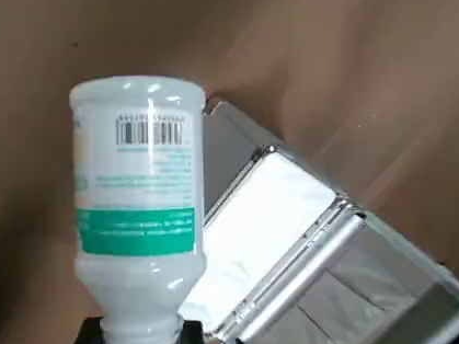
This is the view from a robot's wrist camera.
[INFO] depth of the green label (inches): 5.0
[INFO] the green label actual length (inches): 1.4
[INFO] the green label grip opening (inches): 0.5
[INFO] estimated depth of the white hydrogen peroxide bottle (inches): 4.9
